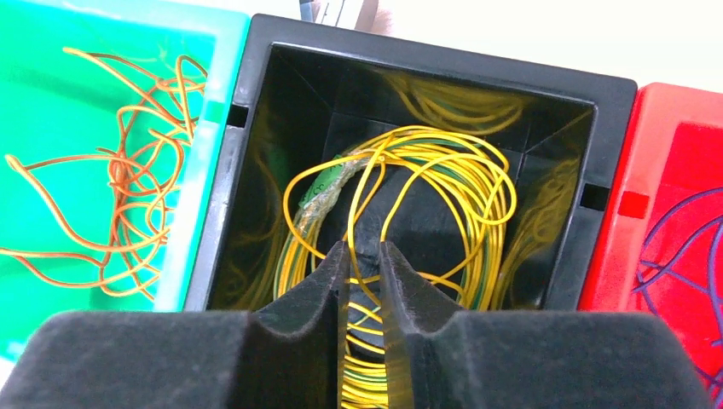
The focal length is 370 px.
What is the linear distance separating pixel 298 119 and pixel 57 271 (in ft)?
0.504

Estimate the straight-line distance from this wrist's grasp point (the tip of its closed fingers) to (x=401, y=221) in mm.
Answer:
41

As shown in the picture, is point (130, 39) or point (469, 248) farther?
point (469, 248)

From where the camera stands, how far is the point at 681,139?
10.8cm

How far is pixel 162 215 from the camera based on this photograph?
0.193 metres

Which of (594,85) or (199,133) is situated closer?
(594,85)

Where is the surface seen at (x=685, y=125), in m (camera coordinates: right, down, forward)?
(0.086, -0.023, 0.100)

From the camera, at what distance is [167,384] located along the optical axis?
3.0 cm

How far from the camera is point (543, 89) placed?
0.106m

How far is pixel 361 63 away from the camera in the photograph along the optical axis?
0.382 feet

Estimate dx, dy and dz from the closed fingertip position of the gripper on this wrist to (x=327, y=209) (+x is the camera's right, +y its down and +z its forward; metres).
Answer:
(-0.017, -0.016, 0.024)

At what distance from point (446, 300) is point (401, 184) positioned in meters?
0.103

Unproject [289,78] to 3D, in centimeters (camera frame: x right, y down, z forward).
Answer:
(-2.9, -4.8, 13.3)

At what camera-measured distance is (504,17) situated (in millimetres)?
184

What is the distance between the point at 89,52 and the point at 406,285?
0.174 m

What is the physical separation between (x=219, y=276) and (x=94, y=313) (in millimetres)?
95

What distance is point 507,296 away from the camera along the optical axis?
5.74 inches

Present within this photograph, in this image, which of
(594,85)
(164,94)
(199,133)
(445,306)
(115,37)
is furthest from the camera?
(164,94)

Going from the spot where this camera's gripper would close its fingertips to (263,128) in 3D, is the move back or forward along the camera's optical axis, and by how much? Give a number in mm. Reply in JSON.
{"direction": "back", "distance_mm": 23}

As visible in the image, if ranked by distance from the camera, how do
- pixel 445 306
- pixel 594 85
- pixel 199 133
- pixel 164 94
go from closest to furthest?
1. pixel 445 306
2. pixel 594 85
3. pixel 199 133
4. pixel 164 94

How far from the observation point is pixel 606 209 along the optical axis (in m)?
0.103

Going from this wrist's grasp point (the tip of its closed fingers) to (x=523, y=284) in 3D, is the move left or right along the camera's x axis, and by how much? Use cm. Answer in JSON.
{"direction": "right", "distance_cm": 5.7}

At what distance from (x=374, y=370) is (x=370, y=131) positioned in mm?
117

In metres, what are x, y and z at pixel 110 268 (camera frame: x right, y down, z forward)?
(-0.149, 0.034, 0.212)

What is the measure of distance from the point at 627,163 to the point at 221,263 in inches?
4.99

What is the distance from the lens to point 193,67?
0.155 metres

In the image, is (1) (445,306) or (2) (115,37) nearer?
(1) (445,306)
